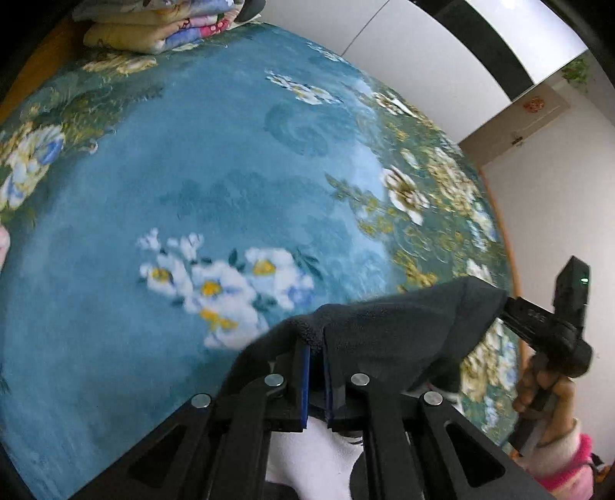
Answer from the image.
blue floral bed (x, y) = (191, 173)
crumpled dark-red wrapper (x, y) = Crumpled dark-red wrapper not visible
